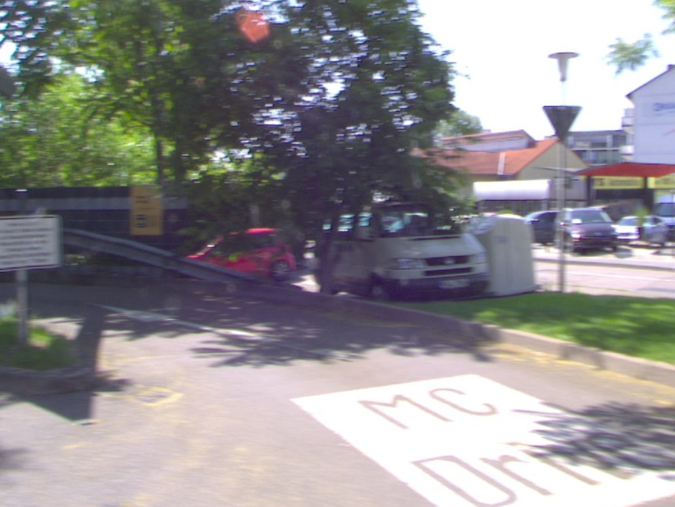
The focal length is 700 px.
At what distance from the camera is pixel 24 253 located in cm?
633

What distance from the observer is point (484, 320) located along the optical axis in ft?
25.2

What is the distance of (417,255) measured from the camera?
11.0 meters

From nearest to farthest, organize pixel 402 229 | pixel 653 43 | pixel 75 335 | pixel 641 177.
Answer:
pixel 75 335 < pixel 653 43 < pixel 402 229 < pixel 641 177

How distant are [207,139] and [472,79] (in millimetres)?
5402

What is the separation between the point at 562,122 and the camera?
13.1 metres

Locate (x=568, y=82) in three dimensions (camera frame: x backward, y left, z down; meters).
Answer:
(-13.14, -4.45, -3.16)

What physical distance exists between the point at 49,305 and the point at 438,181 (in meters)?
5.80

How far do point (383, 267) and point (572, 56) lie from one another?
5.69 metres

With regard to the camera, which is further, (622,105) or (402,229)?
(622,105)

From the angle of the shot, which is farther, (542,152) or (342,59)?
(542,152)

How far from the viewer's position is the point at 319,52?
11.6m

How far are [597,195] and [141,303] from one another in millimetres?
46808

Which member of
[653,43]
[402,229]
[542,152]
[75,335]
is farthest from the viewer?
[542,152]

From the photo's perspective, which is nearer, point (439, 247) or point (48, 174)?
point (439, 247)

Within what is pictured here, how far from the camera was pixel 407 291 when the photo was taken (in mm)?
10897

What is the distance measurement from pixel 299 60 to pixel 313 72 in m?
0.62

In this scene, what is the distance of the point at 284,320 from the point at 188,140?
150 inches

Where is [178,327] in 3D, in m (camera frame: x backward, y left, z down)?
(-8.12, 1.82, 0.81)

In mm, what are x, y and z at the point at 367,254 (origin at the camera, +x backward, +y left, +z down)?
(-11921, -516, 9)

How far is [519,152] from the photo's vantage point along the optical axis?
63.1m

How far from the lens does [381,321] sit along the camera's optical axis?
8.43 meters

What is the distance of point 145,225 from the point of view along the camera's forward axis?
496 inches
